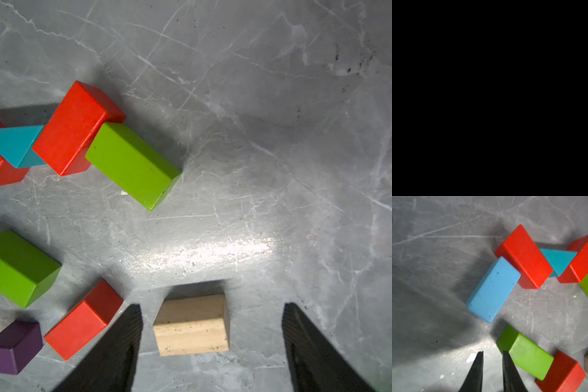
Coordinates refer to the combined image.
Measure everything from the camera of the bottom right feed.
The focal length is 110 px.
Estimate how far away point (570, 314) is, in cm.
17.4
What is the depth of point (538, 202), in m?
0.146
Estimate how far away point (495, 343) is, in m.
0.139
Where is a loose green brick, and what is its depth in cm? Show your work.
Location: (525, 355)
Edge pixels: (500, 336), (548, 370)
Span in the image = √((548 - 500)² + (370 - 336)²) = 59 px
Actual span ≈ 6.7 cm
Distance = focal length · actual span / span in the image = 110 · 6.7 / 59 = 12.5 cm
